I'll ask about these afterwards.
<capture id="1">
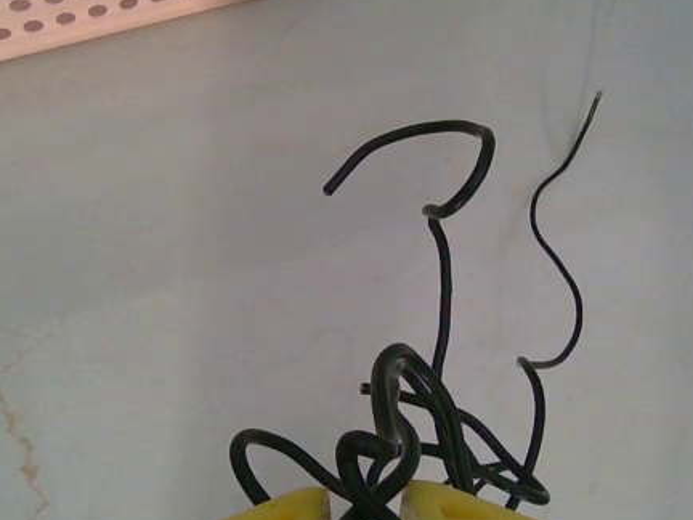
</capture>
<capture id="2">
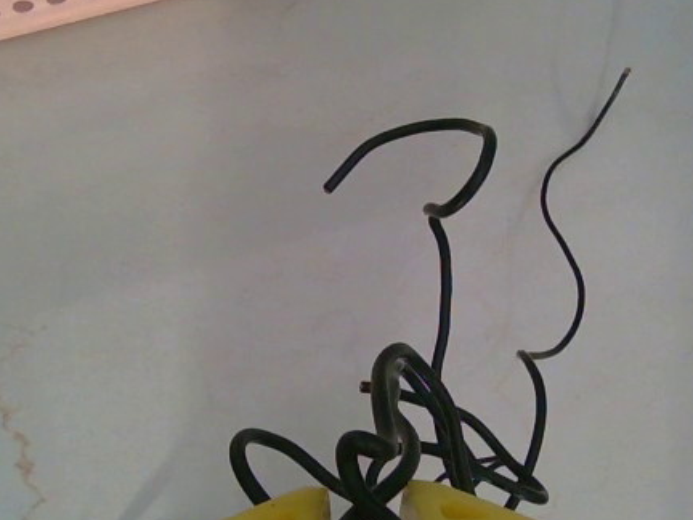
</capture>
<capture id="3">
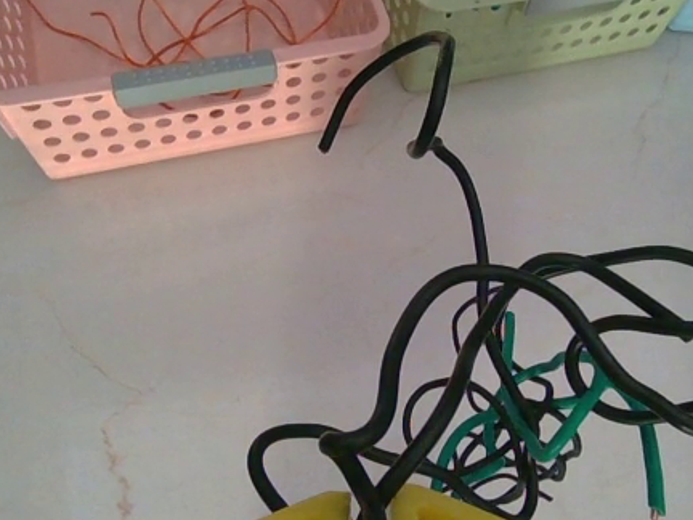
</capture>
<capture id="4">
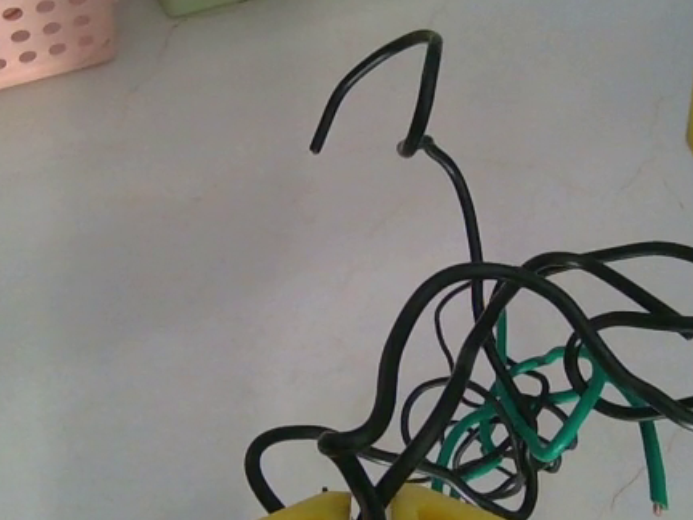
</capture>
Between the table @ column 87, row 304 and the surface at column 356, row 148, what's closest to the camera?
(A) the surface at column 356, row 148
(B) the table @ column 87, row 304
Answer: B
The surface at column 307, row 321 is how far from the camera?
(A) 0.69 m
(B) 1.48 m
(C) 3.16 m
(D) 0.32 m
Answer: D
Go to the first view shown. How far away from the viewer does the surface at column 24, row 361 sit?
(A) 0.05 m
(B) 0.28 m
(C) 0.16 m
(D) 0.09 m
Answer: B
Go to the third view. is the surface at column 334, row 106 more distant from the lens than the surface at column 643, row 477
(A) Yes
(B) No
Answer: A
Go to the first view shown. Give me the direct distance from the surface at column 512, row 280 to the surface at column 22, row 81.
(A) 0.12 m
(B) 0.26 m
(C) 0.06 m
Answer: B
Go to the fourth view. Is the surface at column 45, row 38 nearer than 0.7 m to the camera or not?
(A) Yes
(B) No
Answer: A
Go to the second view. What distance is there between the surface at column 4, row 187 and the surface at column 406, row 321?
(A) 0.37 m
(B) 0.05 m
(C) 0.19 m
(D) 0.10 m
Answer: C
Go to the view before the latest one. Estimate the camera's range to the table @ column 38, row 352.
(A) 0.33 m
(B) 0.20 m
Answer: A
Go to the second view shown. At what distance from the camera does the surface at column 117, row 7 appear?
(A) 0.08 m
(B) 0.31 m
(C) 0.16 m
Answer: B
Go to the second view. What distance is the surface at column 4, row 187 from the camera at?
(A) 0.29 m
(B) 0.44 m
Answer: A
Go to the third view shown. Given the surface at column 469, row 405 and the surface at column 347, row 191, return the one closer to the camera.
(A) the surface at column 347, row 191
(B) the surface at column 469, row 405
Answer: B
